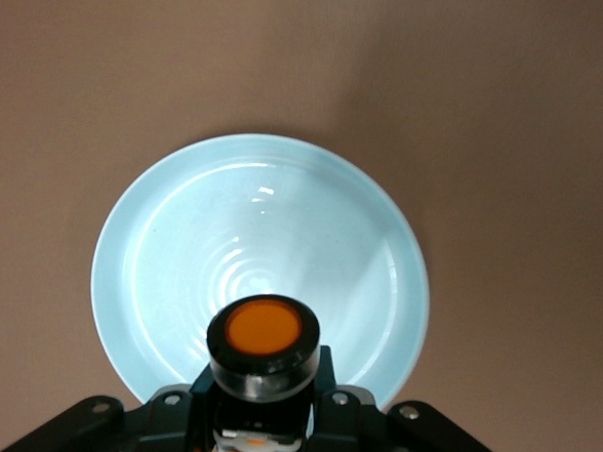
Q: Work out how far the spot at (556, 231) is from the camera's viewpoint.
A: It's 8.8 in away.
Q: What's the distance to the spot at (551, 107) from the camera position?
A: Approximately 8.3 in.
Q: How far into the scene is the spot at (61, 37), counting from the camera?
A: Approximately 8.4 in.
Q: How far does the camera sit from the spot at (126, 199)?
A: Its depth is about 8.3 in.
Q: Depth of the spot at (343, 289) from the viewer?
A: The depth is 8.9 in.
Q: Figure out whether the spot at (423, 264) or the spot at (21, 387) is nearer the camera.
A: The spot at (423, 264) sits closer.
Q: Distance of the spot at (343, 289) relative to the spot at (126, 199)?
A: That's roughly 5.1 in.
